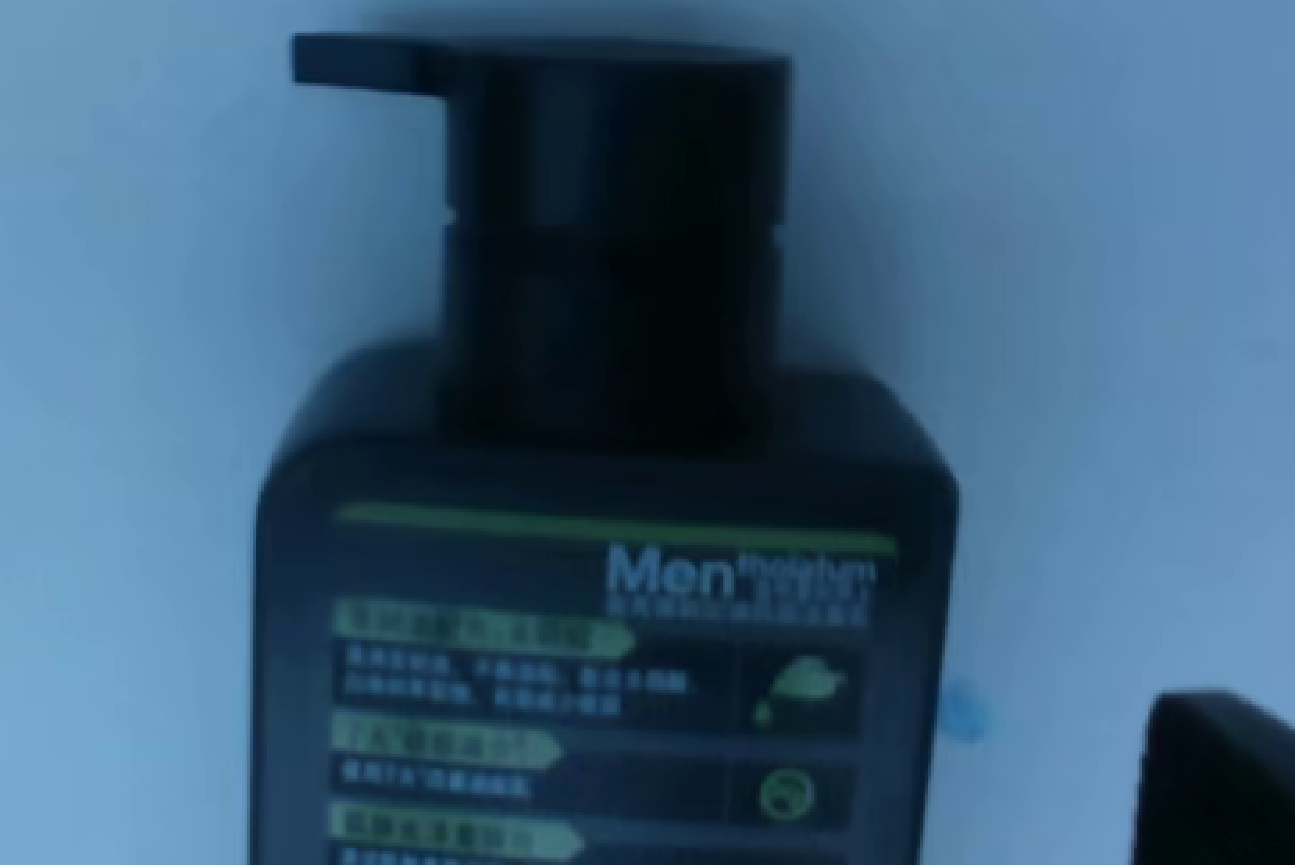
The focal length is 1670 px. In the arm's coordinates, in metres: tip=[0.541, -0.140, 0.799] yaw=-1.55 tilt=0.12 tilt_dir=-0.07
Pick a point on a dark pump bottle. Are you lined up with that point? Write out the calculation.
Dark pump bottle: at (607, 574)
Going straight down, the gripper lands at: (492, 617)
Offset right in the picture ≈ 0.010 m
Offset up in the picture ≈ 0.005 m
Picture right, in the arm's axes = (cos(yaw), sin(yaw)) = (cos(-1.55), sin(-1.55)) = (0.021, -1.000)
Picture up, in the arm's axes = (-sin(yaw), cos(yaw)) = (1.000, 0.021)
Move = offset right * picture right + offset up * picture up = 0.010 * (0.021, -1.000) + 0.005 * (1.000, 0.021) = (0.005, -0.010) m
Target = tip + move = (0.541, -0.140) + (0.005, -0.010) = (0.546, -0.150) m
Length of the move = sqrt(0.005^2 + (-0.010)^2) = 0.011 m
Lined up (within 0.02 m)? 0.011 < 0.02, so yes
